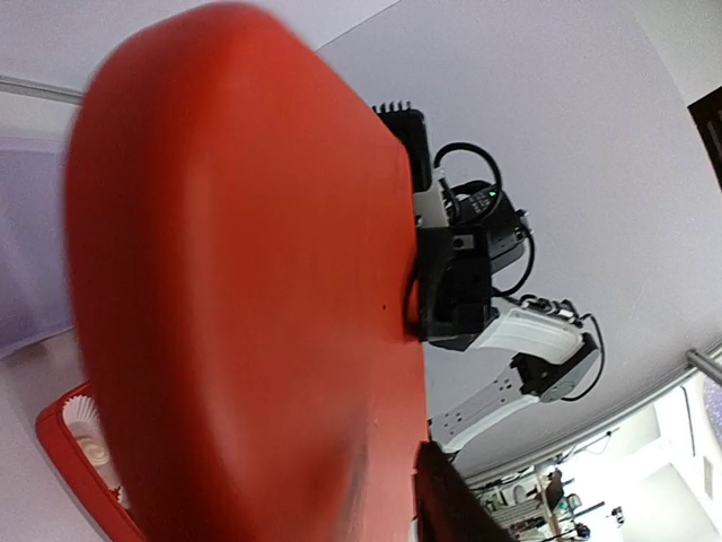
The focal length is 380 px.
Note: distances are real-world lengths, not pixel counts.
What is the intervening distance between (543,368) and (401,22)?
0.719 m

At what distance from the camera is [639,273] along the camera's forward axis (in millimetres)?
662

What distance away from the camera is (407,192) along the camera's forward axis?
20.1 cm

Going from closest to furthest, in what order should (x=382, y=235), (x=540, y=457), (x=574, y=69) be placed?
(x=382, y=235), (x=574, y=69), (x=540, y=457)

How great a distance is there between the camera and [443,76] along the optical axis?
2.316ft

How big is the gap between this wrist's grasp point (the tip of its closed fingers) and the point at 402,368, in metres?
0.069

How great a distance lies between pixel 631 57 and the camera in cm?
59.2

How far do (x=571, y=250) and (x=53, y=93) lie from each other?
0.941 meters

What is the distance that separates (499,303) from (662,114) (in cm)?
66.4

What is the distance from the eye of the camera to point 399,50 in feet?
2.356

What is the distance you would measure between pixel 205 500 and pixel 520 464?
0.960 metres

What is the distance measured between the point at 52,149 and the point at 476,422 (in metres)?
0.704

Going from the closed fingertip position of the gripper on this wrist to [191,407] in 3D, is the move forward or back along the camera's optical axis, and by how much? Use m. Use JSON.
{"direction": "back", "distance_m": 0.050}

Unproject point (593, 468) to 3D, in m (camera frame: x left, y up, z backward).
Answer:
(-2.703, -2.256, -3.261)

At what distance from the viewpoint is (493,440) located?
2.664 feet

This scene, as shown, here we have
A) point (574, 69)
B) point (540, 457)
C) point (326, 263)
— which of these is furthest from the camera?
point (540, 457)

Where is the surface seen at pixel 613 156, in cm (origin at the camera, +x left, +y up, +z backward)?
(-54.1, 22.3, -64.3)

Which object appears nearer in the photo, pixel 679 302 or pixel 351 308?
pixel 351 308

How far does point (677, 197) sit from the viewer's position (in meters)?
0.614

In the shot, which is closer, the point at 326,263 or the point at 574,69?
the point at 326,263

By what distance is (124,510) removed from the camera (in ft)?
0.677

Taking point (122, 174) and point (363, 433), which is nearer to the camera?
point (122, 174)

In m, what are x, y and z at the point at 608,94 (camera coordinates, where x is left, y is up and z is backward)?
(-0.539, 0.355, -0.623)

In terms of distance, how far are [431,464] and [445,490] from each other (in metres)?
0.012

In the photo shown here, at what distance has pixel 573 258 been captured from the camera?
2.286ft

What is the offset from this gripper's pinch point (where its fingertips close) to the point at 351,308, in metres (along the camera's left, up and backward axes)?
(-0.001, 0.041, -0.008)

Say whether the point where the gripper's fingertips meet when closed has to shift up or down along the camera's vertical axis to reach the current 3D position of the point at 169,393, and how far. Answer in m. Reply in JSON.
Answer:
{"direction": "up", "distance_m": 0.037}
